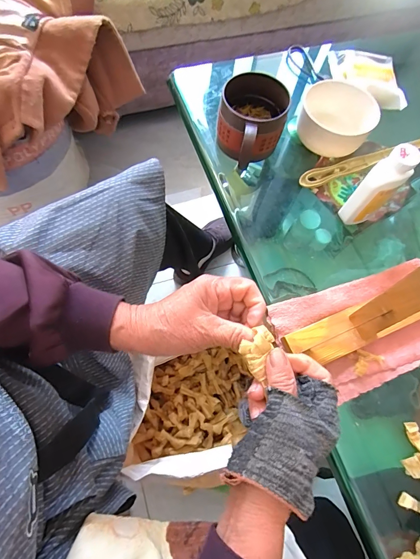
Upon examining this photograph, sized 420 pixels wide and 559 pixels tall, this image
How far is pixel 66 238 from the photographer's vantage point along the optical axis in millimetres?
418

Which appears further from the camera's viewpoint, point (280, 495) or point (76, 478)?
point (76, 478)

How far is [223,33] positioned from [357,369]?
36.44 inches

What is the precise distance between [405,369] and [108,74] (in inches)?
29.51

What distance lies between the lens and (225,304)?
300 millimetres

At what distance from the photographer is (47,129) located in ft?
2.139

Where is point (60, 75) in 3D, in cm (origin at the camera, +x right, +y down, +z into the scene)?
(-29.2, -39.7, 63.6)

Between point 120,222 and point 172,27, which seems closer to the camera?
point 120,222

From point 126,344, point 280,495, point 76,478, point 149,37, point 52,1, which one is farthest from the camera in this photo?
point 149,37

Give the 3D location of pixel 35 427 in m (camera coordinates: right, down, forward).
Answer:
(-0.174, 0.147, 0.320)

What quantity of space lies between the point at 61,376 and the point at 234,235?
0.538 meters

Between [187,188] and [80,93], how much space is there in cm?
43.9

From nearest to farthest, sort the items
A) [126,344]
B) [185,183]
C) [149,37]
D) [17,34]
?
[126,344] → [17,34] → [149,37] → [185,183]

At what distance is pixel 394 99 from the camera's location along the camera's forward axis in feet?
1.826

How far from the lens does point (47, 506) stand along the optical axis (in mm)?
312

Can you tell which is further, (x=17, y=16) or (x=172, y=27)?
(x=172, y=27)

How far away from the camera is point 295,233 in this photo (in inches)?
29.75

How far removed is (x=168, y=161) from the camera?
3.562 feet

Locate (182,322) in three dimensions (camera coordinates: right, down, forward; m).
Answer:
(-0.023, 0.036, 0.276)

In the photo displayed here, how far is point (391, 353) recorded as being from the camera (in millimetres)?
402

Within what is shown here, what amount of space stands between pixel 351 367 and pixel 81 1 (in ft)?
2.877

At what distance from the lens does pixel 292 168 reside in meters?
0.579

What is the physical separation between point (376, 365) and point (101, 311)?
0.316 metres
